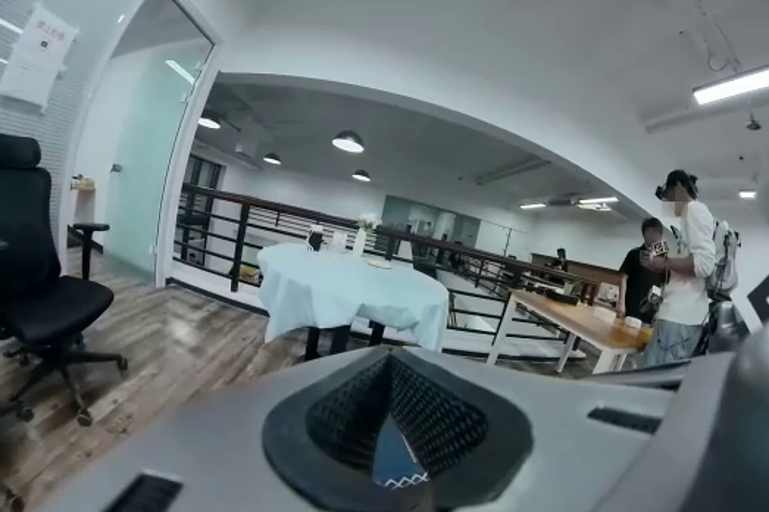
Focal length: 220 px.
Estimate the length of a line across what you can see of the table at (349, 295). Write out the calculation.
Real span ≈ 79.1 cm
Endpoints: (258, 291), (448, 301)
Span in the image = sqrt((448 - 258)^2 + (301 - 291)^2) = 190 px
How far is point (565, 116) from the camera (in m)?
1.883
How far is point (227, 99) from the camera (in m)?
3.410
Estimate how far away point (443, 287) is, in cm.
120.1
